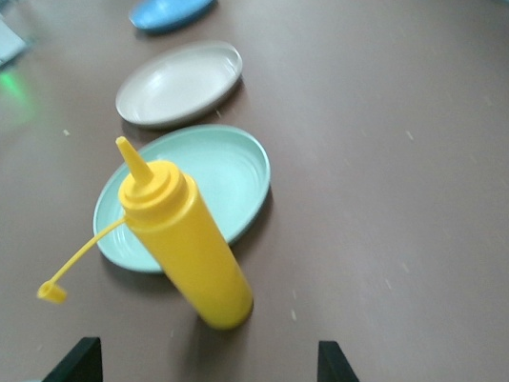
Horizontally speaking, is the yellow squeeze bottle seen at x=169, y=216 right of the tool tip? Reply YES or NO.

NO

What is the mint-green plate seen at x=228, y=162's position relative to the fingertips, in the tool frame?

2 mm right / 88 mm up / 269 mm forward

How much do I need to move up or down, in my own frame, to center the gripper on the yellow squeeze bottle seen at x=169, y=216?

54 mm up

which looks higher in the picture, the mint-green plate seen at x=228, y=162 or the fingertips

the mint-green plate seen at x=228, y=162

